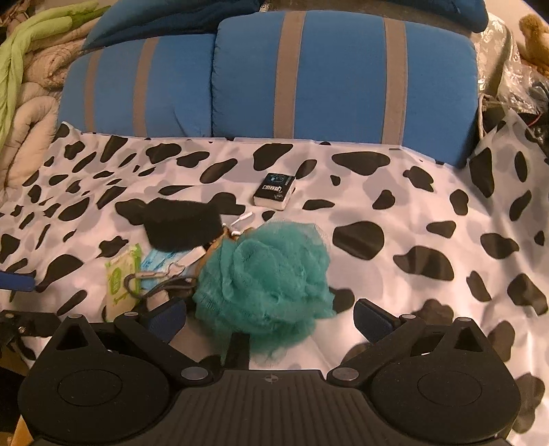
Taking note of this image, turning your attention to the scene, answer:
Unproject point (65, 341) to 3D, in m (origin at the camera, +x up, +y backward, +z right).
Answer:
(-0.035, -0.062, -0.071)

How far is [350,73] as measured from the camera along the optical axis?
0.40 metres

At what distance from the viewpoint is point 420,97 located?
1.222 feet

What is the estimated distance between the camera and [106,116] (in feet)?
1.84

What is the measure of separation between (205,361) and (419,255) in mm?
278

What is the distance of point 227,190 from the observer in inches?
17.63

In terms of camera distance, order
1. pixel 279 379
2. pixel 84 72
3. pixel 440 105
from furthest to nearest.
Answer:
pixel 84 72 > pixel 440 105 > pixel 279 379

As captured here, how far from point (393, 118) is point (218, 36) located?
1.393ft

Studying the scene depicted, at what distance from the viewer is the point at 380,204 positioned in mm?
361

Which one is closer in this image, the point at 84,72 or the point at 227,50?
the point at 227,50

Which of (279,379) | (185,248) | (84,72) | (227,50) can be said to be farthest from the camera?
(84,72)

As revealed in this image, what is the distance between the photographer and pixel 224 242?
22.2 centimetres

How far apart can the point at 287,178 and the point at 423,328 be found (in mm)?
372

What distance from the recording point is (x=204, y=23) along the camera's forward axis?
44.6 cm

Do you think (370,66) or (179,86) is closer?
(370,66)

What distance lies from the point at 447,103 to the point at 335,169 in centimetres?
27.7

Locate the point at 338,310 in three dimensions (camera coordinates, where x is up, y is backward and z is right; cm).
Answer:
(-7.0, -24.1, 6.7)

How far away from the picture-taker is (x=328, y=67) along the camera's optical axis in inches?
15.96

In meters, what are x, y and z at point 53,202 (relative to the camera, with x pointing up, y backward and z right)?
(0.090, -0.464, -0.536)

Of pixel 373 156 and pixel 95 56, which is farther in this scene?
pixel 95 56

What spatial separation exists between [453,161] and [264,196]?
1.281 ft

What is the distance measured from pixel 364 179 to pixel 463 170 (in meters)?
0.23

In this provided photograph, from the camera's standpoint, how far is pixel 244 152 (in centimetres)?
51.9
